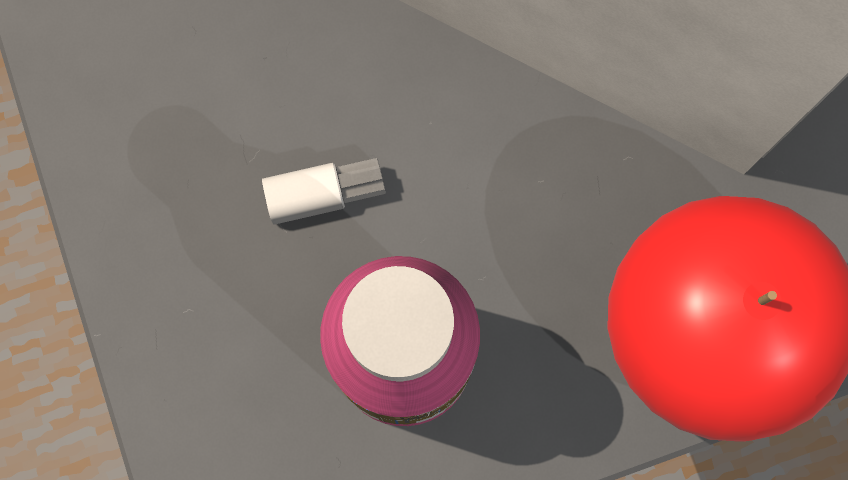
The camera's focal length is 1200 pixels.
Find the depth of the plug located at [320, 189]. Tell me briefly.
The plug located at [320, 189] sits about 411 millimeters away.
How much distance separates the camera from the spot at pixel [468, 231]? Tell me briefly.
About 423 millimeters.
Find the depth of the bottle located at [400, 339]. Tell me briefly.
It's roughly 320 millimeters from the lens.
